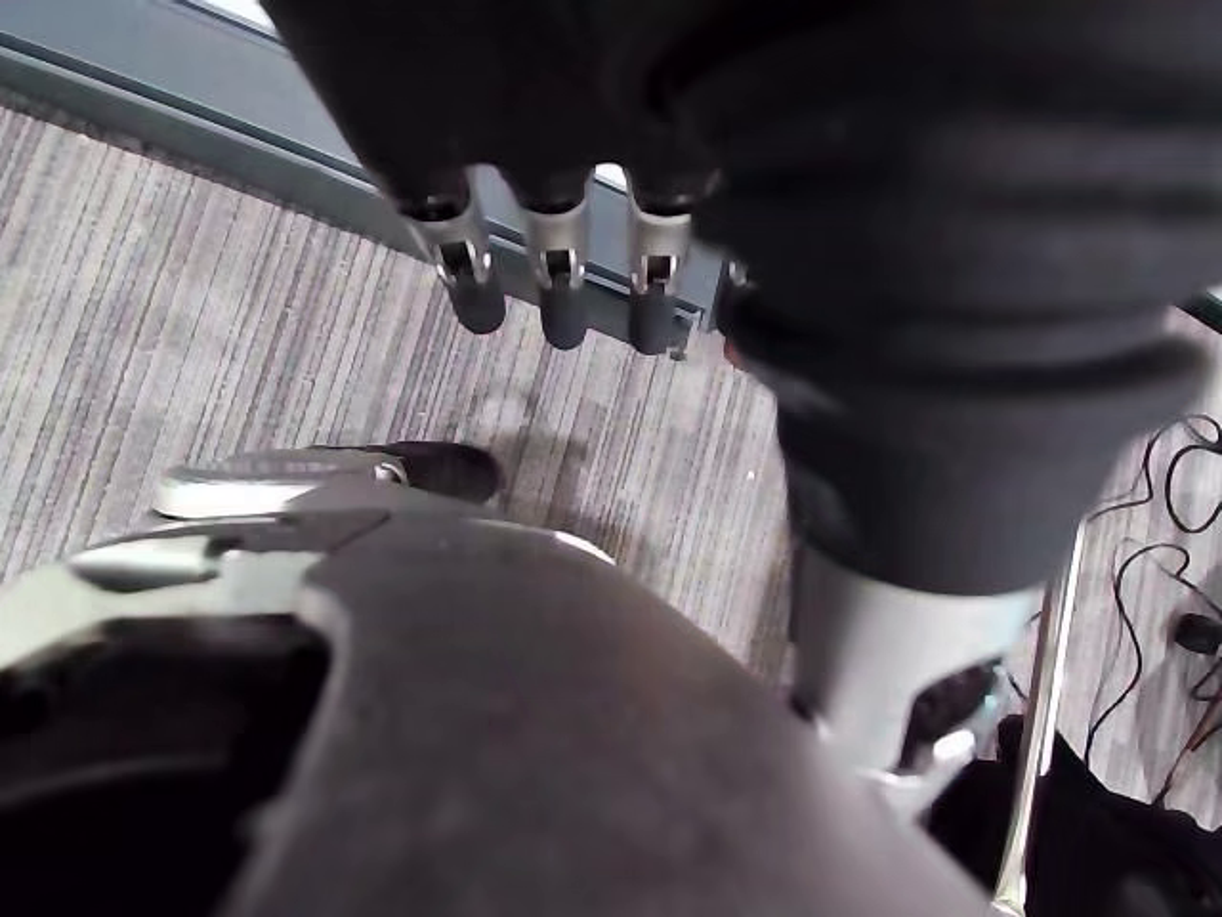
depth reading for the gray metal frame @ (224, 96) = 392 millimeters.
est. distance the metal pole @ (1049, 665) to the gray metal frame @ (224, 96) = 881 millimeters.
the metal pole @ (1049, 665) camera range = 612 millimeters.
